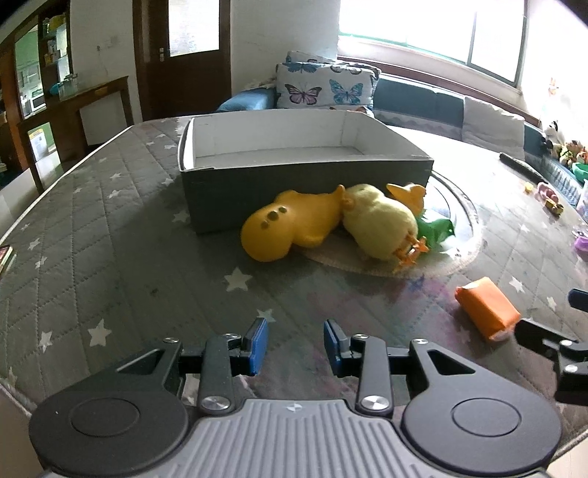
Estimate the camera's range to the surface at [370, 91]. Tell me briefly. Approximately 143 cm.
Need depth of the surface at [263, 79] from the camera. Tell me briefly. Roughly 171 cm.
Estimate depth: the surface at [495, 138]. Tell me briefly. Close to 149 cm.
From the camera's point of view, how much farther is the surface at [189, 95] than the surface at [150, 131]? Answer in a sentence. It's 141 cm deeper.
